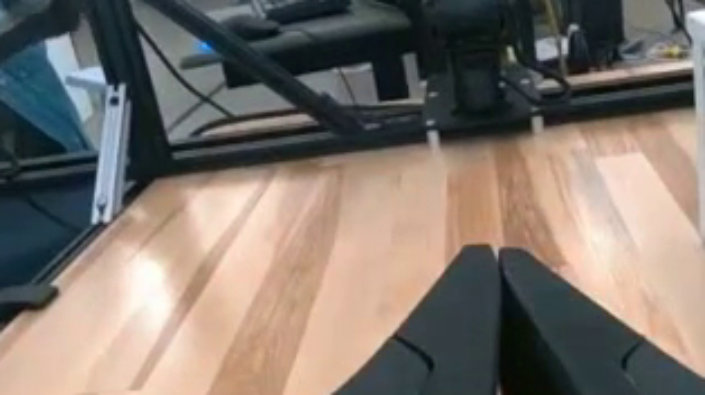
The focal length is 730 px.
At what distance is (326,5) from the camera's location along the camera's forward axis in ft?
4.208

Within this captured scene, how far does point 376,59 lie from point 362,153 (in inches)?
17.01

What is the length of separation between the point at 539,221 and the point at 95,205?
43.9 centimetres

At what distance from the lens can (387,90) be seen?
121.7 centimetres

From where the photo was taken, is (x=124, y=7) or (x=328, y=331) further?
(x=124, y=7)

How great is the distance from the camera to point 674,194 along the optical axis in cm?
54.8

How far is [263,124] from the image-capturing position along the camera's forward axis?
36.02 inches

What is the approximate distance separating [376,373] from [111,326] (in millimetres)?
500

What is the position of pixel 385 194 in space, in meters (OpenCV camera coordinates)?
(0.031, -0.004, 0.662)

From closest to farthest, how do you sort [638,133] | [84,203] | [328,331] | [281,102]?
[328,331] → [638,133] → [84,203] → [281,102]

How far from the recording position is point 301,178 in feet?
2.441

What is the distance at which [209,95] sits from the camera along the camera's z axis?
883 mm

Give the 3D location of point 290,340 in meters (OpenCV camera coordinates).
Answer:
(-0.037, 0.089, 0.470)

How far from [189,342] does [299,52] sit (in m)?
0.724

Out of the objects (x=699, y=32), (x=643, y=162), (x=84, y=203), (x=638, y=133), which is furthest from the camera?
(x=84, y=203)

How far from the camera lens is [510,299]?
0.085m

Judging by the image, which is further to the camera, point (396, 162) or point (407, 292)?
point (396, 162)

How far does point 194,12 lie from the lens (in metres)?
0.761

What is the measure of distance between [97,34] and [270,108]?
227mm

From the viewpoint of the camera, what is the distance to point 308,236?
2.005 ft

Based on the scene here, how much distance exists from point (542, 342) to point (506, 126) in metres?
0.700

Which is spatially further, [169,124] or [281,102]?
[281,102]

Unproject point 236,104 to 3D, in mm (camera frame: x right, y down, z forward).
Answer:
(-140, -116, 913)
